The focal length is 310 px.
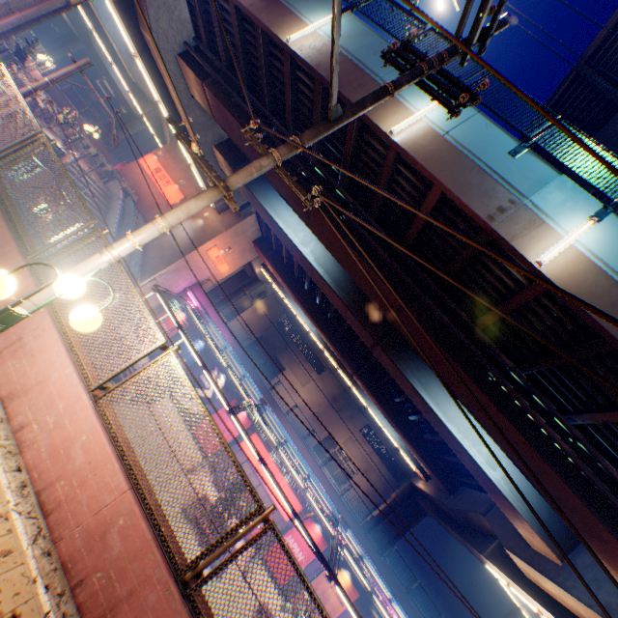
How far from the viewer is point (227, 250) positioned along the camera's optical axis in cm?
2906

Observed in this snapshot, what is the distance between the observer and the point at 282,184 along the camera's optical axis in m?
13.5

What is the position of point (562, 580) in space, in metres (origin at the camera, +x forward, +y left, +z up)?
(11.73, -9.62, -10.32)

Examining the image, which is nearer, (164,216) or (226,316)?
(164,216)

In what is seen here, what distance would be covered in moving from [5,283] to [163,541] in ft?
10.5

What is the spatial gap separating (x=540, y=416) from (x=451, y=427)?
547cm

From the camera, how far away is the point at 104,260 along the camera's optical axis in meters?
4.09

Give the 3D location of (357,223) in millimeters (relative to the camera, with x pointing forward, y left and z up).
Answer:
(11656, -1840, 3224)

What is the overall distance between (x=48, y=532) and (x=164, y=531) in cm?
139

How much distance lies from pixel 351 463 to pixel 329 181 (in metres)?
41.4

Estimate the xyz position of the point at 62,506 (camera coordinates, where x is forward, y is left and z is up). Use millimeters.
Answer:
(3748, 2993, -2395)

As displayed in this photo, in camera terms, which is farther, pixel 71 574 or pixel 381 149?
pixel 381 149

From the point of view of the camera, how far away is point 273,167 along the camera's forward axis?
15.2 ft

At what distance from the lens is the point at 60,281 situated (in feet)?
10.6

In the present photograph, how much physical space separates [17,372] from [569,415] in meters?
12.5

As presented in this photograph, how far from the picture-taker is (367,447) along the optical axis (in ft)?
144

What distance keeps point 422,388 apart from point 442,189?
32.4 ft

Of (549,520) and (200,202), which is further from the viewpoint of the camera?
(549,520)

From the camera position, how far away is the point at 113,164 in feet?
120

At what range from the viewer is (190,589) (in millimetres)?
3377

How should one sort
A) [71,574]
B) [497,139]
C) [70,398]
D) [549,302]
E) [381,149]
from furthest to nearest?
[381,149]
[497,139]
[549,302]
[70,398]
[71,574]

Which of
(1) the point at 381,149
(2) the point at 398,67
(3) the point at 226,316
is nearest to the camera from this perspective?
(2) the point at 398,67

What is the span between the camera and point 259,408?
17.7m
